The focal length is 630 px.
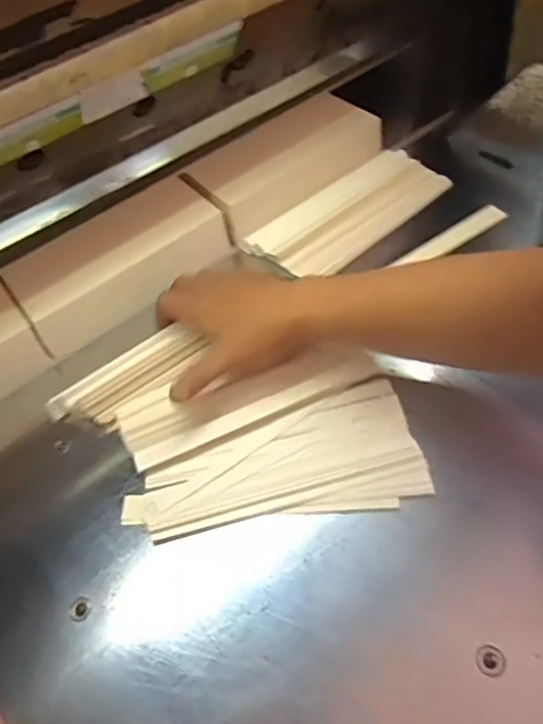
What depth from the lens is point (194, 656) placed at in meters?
0.45

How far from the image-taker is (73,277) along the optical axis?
61.2 cm

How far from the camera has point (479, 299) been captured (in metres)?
0.44

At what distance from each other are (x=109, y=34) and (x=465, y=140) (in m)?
0.51

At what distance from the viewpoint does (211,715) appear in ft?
1.41

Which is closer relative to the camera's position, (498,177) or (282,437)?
(282,437)

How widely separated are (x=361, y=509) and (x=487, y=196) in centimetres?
42.1

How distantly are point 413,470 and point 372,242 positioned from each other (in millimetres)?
262

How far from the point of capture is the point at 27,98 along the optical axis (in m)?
0.39

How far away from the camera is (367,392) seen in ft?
1.79

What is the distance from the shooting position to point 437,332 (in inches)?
18.24

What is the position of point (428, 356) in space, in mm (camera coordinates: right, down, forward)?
(118, -6, 478)

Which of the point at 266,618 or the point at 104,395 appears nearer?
the point at 266,618

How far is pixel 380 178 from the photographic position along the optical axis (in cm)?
67.1

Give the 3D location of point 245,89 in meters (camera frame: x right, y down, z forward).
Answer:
(-0.023, -0.248, 0.540)

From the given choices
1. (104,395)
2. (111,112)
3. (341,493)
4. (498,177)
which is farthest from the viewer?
(498,177)

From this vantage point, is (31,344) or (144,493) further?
(31,344)

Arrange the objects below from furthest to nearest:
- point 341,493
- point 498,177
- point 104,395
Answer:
point 498,177 > point 104,395 > point 341,493

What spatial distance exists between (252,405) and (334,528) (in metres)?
0.12

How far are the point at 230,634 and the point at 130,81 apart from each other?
1.286 ft

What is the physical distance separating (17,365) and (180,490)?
210 mm

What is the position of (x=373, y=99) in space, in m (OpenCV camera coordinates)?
(0.133, -0.339, 0.776)

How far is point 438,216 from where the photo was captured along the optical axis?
75.1cm
